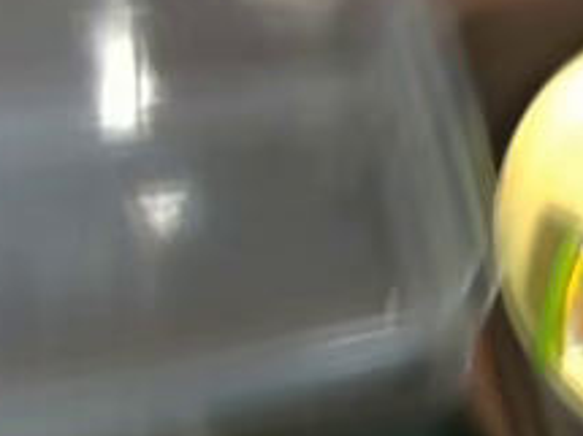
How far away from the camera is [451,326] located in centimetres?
32.8

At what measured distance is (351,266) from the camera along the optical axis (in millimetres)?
339

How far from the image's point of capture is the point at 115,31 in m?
0.33

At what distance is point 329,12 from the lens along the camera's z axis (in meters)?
0.32

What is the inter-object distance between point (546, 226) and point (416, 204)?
0.179 ft

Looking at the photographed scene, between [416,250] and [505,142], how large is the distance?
6.4 centimetres

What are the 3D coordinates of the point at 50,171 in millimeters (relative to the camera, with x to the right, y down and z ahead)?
(-86, -17, 360)

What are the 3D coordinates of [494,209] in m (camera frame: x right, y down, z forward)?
(0.077, -0.003, 0.330)

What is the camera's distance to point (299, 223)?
0.35m

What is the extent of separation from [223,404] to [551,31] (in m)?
0.21

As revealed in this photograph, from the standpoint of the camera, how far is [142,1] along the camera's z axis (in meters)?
0.31

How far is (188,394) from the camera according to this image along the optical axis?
0.31m

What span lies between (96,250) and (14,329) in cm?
3.8

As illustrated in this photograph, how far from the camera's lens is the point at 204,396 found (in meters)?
0.31

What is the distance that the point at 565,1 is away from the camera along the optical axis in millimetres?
380

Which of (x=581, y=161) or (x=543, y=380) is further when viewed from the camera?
(x=581, y=161)

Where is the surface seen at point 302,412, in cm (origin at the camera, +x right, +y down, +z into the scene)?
(0.5, 7.0, 32.3)

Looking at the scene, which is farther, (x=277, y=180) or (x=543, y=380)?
(x=277, y=180)

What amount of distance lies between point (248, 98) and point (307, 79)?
0.03 m

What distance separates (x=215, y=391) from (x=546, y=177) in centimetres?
15.0

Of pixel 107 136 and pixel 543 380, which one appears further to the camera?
pixel 107 136
